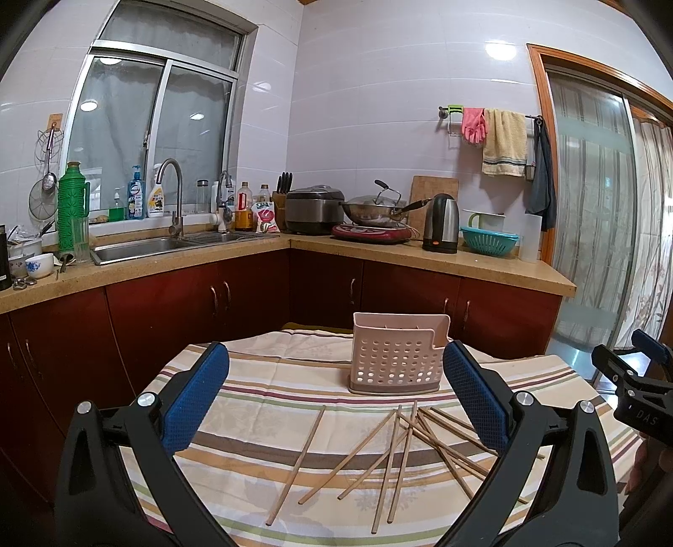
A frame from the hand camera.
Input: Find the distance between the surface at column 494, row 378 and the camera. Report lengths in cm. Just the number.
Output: 8.0
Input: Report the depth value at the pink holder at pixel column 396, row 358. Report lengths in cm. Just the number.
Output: 42.5
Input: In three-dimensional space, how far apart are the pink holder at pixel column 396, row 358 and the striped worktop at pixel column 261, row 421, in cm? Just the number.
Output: 25.3
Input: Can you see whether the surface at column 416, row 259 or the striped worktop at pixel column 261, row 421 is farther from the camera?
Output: surface at column 416, row 259
